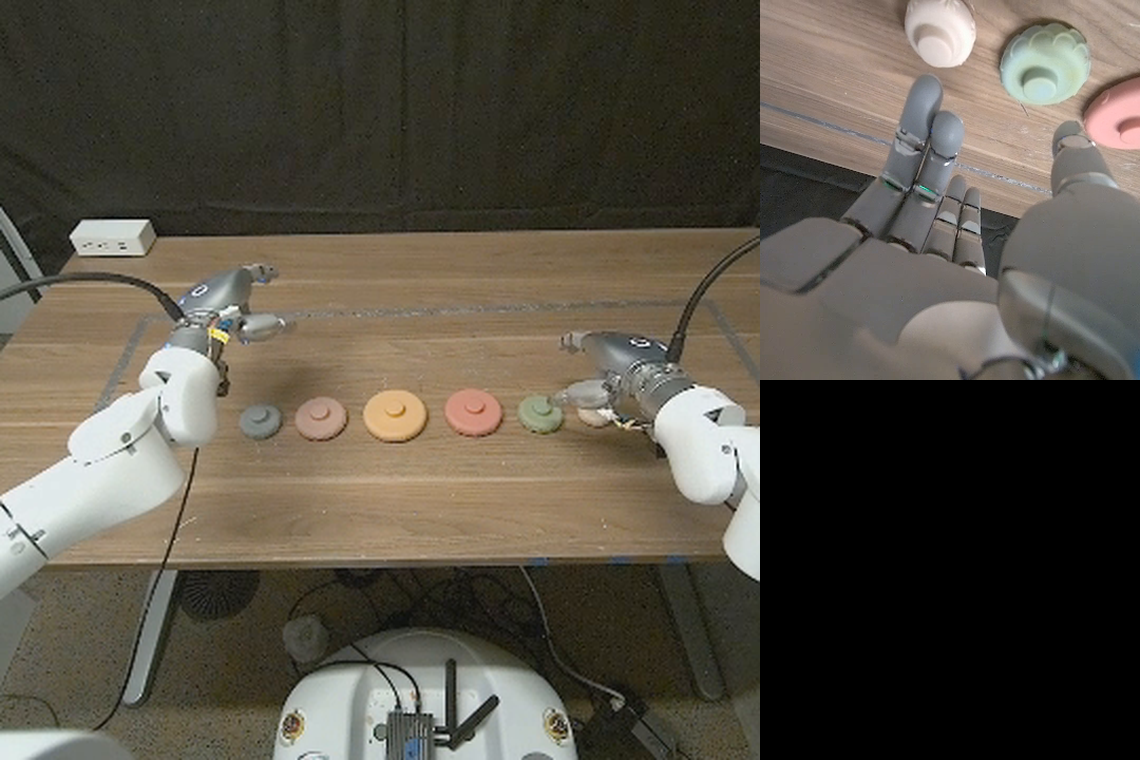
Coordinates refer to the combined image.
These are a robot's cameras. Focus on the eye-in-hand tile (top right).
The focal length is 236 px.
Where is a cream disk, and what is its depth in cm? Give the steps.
Position in the image: (940, 30)
Opposite edges: (906, 34), (975, 34)
Apparent span = 975 - 906 = 69 px
Actual span ~ 4.9 cm
Distance = focal length * actual span / apparent span = 236 * 4.9 / 69 = 16.8 cm
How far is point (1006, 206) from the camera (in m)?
0.603
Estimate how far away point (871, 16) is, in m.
0.182
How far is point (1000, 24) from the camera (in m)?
0.164
